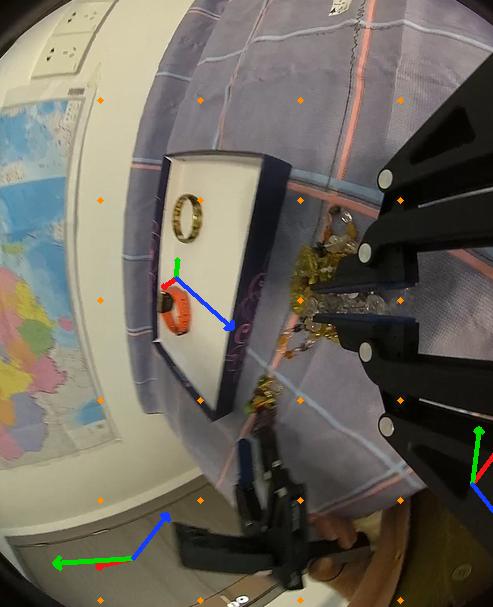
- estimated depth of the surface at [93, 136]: 0.249 metres
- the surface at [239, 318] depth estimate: 0.210 metres
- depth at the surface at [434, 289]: 0.107 metres
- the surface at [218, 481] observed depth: 0.408 metres
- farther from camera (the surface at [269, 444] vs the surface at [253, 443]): the surface at [253, 443]
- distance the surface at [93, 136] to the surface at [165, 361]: 0.386 metres
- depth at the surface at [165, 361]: 0.360 metres
